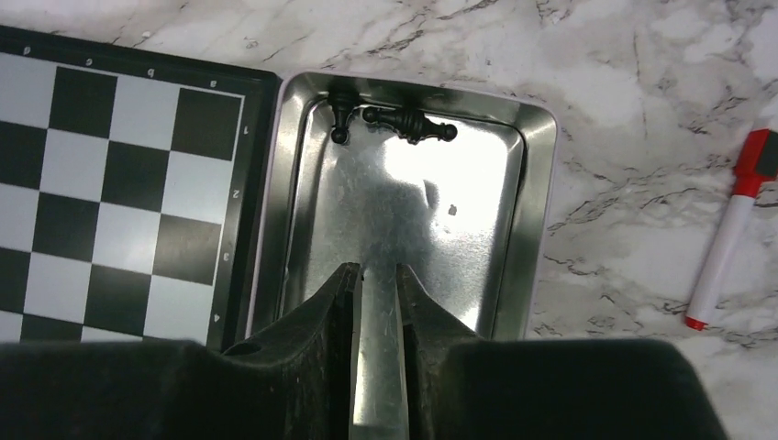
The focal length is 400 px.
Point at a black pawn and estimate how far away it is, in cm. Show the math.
Location: (341, 100)
Edges: (343, 91), (343, 143)
Size in pixels = 143 - 91 = 52 px
Actual size: about 2.5 cm
Depth = focal length * actual size / size in pixels = 400 * 2.5 / 52 = 19.2 cm
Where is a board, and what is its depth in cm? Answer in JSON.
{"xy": [133, 132], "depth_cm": 19.6}
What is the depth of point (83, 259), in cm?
20.0
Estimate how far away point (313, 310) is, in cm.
9.7
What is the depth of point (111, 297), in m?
0.20
